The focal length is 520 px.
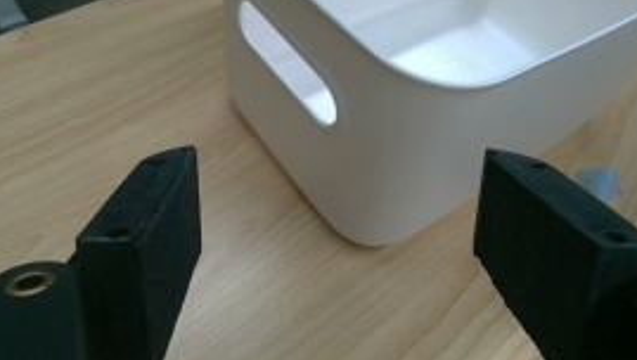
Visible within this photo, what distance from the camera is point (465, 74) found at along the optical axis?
403mm

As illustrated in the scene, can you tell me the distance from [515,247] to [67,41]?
37.4 centimetres

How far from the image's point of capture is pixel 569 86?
0.251 m

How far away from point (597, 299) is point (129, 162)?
0.294 m

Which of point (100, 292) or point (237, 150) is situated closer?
point (100, 292)

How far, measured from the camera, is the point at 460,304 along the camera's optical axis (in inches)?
11.78

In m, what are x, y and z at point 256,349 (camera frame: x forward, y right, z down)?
(0.269, -0.032, 0.088)

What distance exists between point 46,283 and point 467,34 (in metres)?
0.421

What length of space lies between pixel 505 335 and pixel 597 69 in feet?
0.487

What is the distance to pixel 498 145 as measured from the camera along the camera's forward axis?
26.1 centimetres

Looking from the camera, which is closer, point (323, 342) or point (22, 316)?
point (22, 316)

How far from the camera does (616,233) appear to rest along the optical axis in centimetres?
7.4

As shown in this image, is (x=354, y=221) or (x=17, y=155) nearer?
(x=354, y=221)

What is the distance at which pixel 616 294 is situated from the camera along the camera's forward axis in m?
0.073

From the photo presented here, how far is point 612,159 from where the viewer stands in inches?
14.90

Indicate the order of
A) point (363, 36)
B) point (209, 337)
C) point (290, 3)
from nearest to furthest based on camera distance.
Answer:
point (290, 3) < point (209, 337) < point (363, 36)

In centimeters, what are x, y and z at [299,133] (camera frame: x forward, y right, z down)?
(27.3, -1.0, -2.5)

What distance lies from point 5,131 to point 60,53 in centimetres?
7.6

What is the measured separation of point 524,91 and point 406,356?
0.493ft

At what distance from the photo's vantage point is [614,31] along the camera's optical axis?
0.219 m

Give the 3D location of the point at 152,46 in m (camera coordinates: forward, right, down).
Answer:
(0.379, -0.126, -0.101)

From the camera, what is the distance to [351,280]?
29.7 centimetres

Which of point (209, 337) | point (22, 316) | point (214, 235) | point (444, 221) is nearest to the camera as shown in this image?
point (22, 316)
